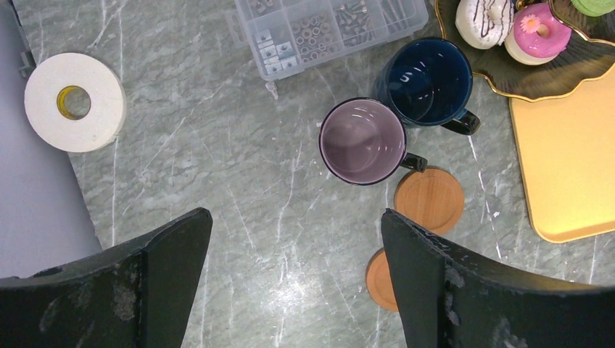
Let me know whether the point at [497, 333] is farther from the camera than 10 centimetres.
nope
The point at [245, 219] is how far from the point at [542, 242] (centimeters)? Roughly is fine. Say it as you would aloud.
forty centimetres
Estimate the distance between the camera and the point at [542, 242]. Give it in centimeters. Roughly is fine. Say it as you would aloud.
forty-two centimetres
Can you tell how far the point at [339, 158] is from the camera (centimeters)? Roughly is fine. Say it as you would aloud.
thirty-nine centimetres
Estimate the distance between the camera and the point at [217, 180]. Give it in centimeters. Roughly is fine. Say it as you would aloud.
forty centimetres
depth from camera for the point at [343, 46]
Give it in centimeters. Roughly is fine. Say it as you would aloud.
thirty-six centimetres
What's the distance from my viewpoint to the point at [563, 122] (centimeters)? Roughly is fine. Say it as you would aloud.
forty centimetres
